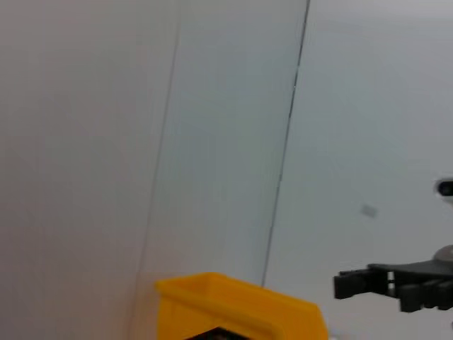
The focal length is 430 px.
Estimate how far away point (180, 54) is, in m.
0.648
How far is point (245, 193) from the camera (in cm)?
85.0
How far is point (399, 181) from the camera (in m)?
0.841
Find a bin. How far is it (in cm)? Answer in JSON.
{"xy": [200, 304], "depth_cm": 54.4}
